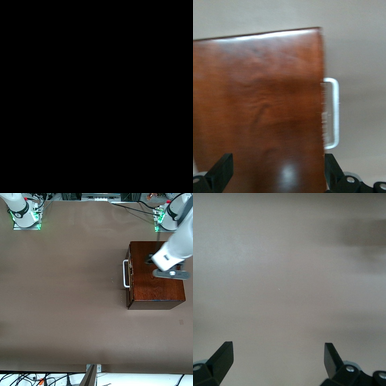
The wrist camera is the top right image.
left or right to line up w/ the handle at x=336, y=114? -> right
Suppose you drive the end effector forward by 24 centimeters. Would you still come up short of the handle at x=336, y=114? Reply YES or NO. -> YES
